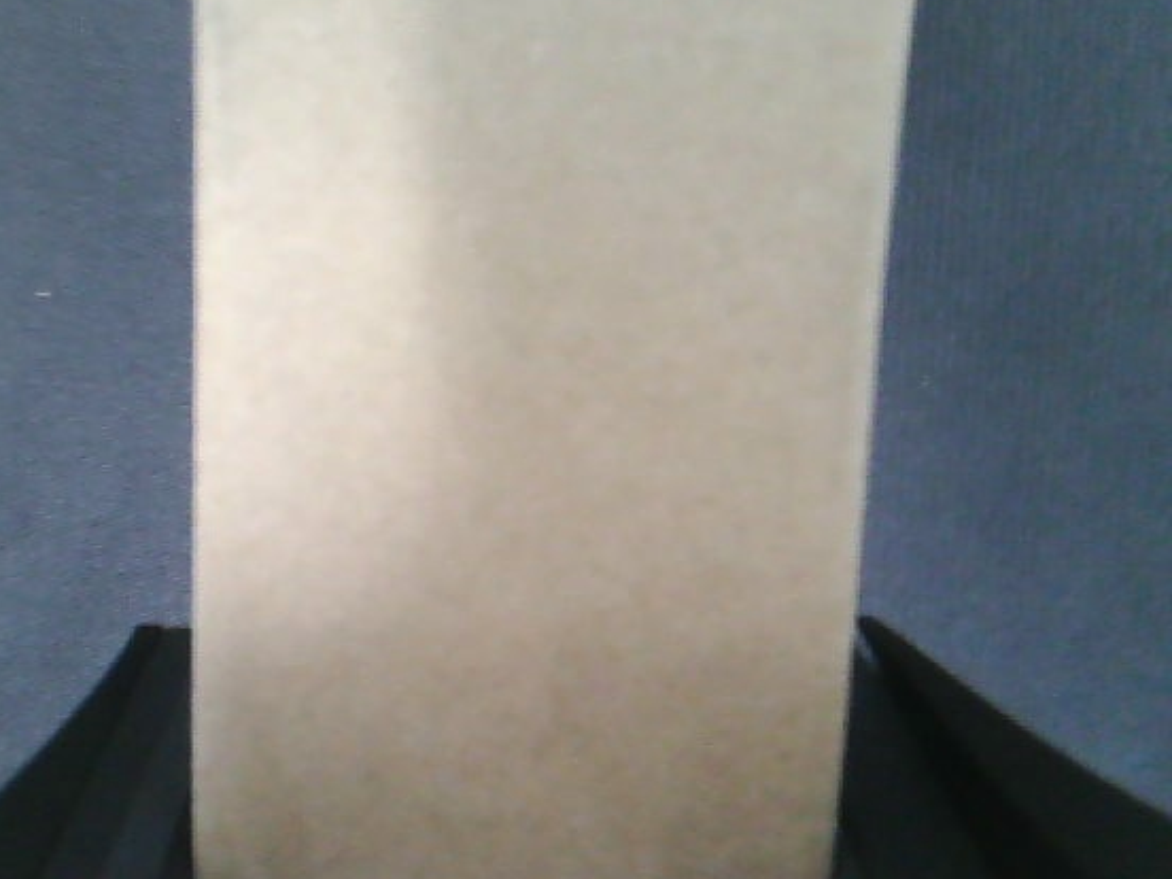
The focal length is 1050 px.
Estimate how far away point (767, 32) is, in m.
0.071
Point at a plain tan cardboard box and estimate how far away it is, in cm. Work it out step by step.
Location: (546, 192)
Endpoints: (199, 440), (863, 442)
Size in pixels = sqrt((863 - 199)**2 + (442 - 440)**2) = 664 px
Actual size ~ 4.8 cm
Depth = focal length * actual size / size in pixels = 1050 * 4.8 / 664 = 7.6 cm
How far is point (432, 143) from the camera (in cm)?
7.2
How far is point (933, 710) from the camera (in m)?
0.084
